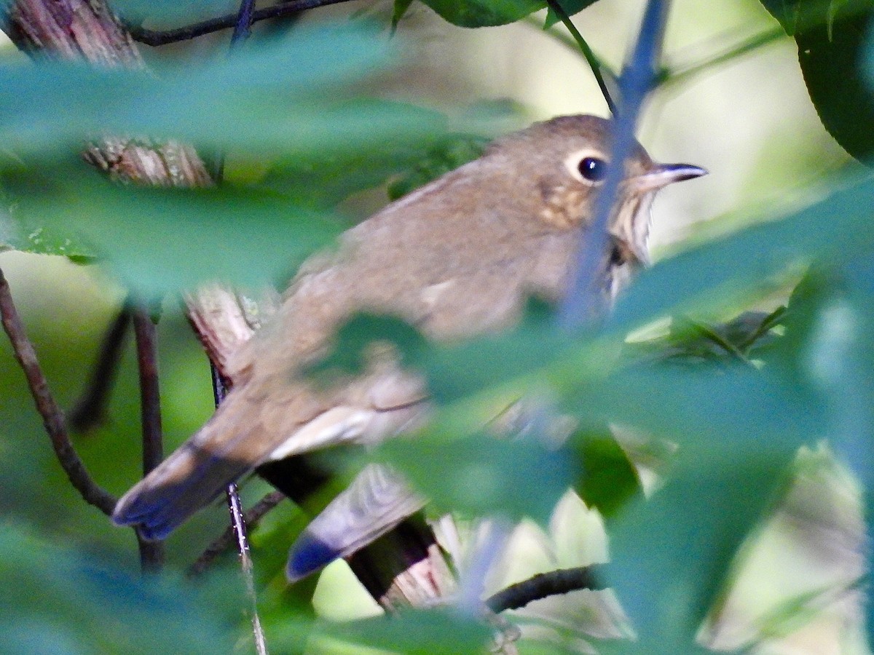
Range to the bird near 422,284? (in centimetres) Reply in plain English.
The depth of the bird near 422,284 is 49.5 centimetres.

In terms of distance to the camera, which is greater: pixel 405,348 or pixel 355,279? Reply in plain English.
Seen from the camera, of pixel 405,348 and pixel 355,279 the further one is pixel 355,279.

Find the distance between pixel 478,505 and the camera. (in centimetres) Reply in plain English.
The depth of pixel 478,505 is 25.8 centimetres.

How far is pixel 69,212 from where the picture was taken? (in centimetres) Reply in plain English.
Along the camera's viewing axis, pixel 69,212 is 25.7 centimetres out.

